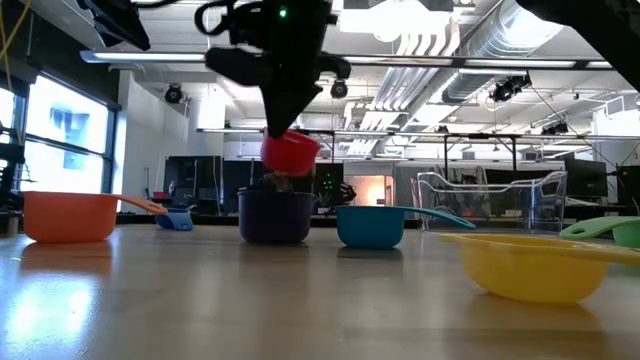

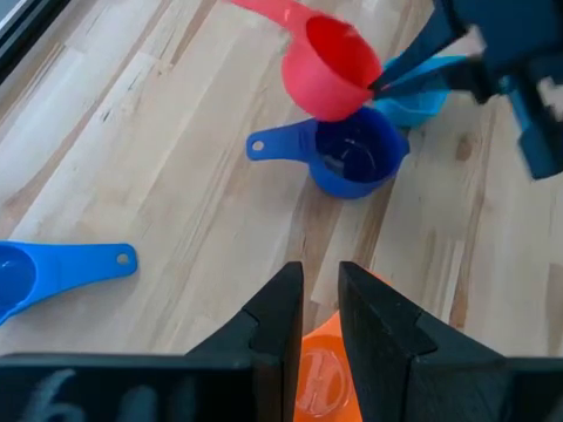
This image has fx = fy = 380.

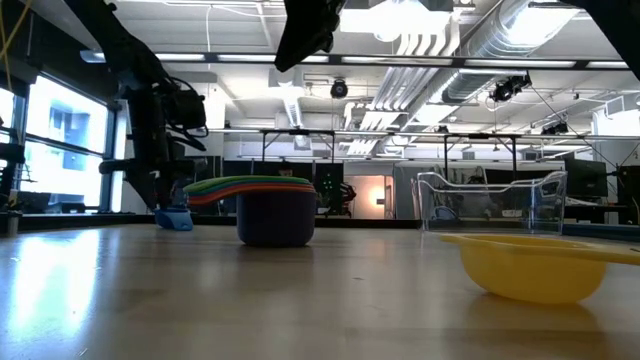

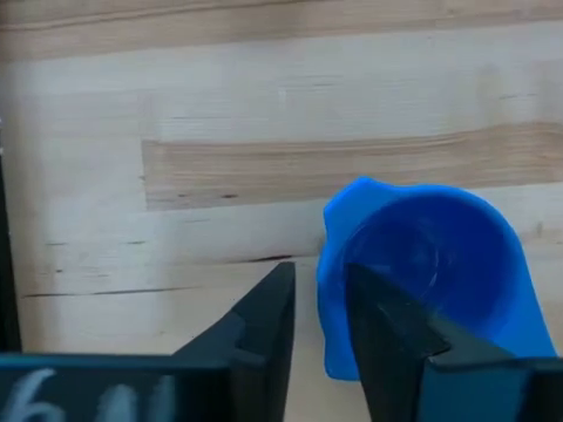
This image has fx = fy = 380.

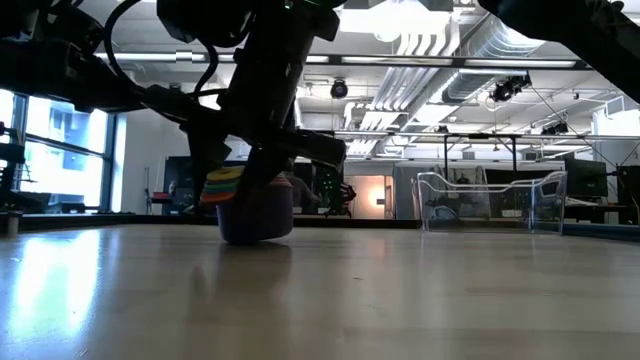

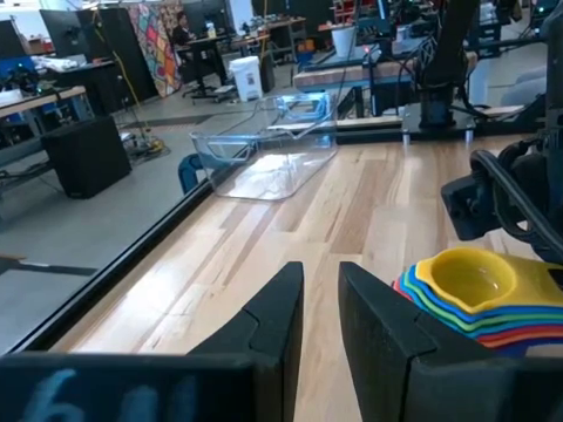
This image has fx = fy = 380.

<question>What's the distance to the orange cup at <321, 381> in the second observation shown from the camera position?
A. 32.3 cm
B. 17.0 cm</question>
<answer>A</answer>
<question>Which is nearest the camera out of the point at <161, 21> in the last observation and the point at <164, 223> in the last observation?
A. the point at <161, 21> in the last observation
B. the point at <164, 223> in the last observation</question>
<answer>B</answer>
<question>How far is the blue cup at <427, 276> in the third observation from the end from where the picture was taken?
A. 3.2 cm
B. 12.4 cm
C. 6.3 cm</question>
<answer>B</answer>
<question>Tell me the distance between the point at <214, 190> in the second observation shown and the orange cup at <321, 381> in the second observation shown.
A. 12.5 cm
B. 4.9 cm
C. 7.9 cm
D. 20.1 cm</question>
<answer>D</answer>
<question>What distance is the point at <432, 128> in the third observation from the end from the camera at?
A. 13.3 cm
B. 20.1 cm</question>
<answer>A</answer>
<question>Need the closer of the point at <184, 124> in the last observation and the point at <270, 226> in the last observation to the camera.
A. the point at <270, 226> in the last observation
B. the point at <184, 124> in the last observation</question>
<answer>A</answer>
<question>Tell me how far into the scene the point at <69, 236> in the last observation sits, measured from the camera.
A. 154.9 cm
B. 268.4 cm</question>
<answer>B</answer>
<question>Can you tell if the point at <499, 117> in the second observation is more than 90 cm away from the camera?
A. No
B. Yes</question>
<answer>A</answer>
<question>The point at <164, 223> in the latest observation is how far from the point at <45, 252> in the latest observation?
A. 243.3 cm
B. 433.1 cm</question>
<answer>A</answer>
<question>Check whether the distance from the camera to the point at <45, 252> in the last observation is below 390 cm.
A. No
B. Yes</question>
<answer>B</answer>
